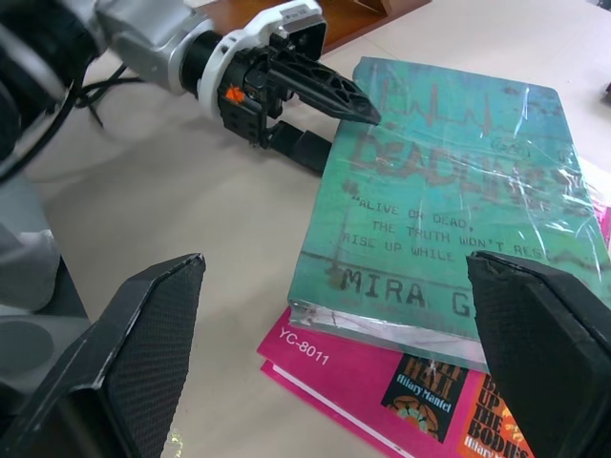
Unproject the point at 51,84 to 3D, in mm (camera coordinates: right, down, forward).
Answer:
(-148, -86, 221)

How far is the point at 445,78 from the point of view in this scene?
0.892 feet

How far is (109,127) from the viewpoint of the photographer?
0.998 ft

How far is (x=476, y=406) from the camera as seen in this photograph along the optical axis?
0.620 feet

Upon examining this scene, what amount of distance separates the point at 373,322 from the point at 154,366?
117 mm

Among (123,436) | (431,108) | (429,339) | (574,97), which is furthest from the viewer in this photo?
(574,97)

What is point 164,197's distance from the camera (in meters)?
0.27

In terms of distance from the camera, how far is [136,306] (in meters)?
0.07

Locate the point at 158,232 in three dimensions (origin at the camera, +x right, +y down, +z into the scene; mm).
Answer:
(-96, 2, 254)

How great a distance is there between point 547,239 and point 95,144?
31.2 cm

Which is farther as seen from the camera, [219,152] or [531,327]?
[219,152]

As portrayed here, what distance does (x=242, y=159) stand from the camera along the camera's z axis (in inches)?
11.68

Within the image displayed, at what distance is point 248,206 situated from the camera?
27.1 centimetres

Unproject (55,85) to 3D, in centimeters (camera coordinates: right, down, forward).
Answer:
(-14.7, -8.6, 22.3)

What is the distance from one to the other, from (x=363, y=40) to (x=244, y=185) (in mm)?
237

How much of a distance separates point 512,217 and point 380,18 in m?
0.33

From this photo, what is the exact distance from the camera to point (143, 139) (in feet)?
0.98

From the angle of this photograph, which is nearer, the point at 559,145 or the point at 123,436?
the point at 123,436

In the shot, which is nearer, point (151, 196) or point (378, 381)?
point (378, 381)

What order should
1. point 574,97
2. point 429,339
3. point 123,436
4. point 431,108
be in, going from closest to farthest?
point 123,436
point 429,339
point 431,108
point 574,97

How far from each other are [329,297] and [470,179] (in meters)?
0.11

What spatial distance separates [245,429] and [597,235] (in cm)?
20.1

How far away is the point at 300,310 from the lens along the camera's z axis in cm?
17.8
